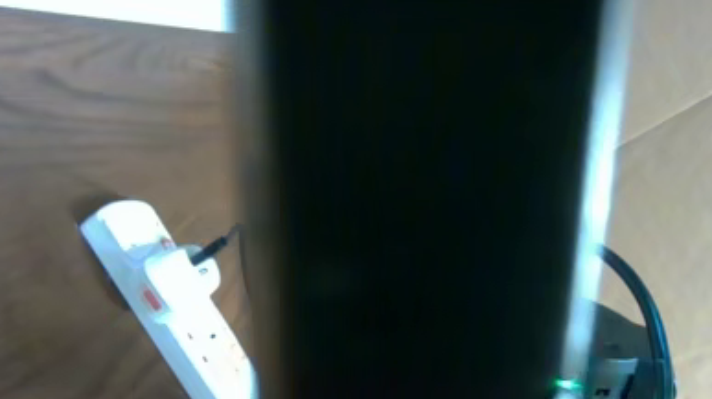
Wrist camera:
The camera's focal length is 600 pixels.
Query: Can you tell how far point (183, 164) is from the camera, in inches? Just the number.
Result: 25.2
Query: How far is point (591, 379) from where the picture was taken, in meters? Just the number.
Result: 0.206
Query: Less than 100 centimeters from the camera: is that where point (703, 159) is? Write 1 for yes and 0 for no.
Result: 1
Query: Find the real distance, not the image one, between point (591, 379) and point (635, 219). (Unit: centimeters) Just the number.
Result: 58.9
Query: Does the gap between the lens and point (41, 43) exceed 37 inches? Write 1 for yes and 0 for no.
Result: 0
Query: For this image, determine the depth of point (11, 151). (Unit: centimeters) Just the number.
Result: 48.6
